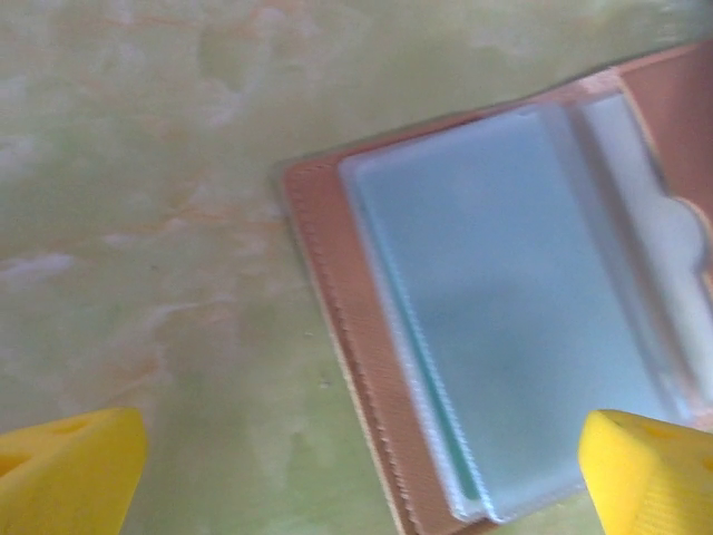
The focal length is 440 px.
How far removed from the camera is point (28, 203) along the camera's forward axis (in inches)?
4.45

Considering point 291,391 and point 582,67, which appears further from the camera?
point 582,67

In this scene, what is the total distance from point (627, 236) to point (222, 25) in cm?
13.1

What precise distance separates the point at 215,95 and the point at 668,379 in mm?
149

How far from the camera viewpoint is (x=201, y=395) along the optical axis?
112mm

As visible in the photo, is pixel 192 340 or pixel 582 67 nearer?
pixel 192 340

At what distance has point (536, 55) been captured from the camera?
0.133 m

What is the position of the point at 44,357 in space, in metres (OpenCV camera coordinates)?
(-0.079, 0.023, 0.109)

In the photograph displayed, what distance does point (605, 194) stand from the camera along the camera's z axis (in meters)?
0.125

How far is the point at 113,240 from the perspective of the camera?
11.4 cm

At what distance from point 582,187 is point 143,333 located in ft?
0.415

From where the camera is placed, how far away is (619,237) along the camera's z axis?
124mm

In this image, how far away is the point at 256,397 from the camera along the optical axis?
113 mm

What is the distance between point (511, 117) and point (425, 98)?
0.083 feet

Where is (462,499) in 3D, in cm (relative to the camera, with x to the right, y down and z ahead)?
(2.7, 6.0, 11.1)

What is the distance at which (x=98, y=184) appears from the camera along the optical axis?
0.115m

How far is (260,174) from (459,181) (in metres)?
0.054

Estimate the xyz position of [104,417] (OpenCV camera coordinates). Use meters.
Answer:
(-0.048, 0.029, 0.083)

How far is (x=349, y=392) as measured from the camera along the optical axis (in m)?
0.116

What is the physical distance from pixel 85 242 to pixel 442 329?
96 millimetres
